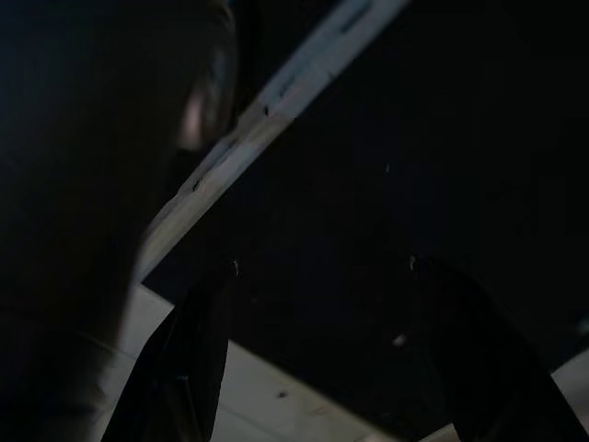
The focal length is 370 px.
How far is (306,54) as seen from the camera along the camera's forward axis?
1.342 feet

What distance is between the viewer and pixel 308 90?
425mm

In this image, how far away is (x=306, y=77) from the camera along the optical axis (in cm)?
41.9

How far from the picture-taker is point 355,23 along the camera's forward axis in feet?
1.305

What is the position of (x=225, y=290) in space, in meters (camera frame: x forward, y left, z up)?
(0.093, 0.017, -0.018)

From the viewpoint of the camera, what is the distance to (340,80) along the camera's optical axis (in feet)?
1.382

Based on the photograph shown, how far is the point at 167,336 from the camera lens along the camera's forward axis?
0.245 ft

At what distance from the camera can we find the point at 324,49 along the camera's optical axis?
16.03 inches

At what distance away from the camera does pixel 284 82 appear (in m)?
0.420

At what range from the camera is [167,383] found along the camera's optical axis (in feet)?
0.217
